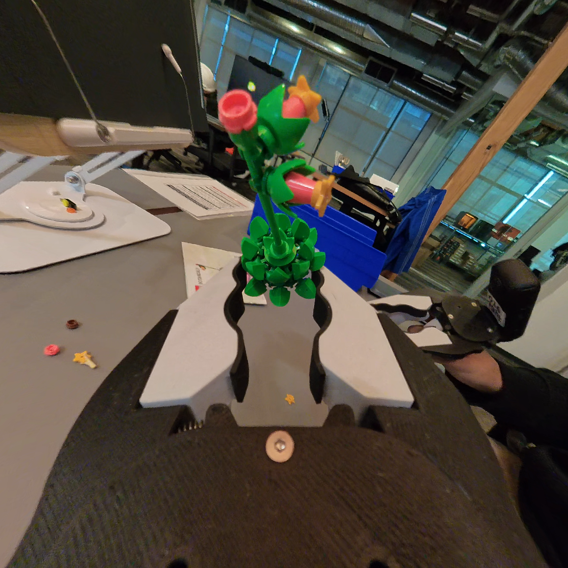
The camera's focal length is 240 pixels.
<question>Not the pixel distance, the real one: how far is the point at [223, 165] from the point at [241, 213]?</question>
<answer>Roughly 70.1 inches in a straight line.</answer>
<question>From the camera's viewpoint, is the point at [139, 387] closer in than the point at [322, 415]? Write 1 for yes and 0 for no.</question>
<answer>1</answer>
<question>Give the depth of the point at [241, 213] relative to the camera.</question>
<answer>It's about 23.6 inches away.</answer>
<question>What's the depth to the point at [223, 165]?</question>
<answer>82.5 inches from the camera.</answer>
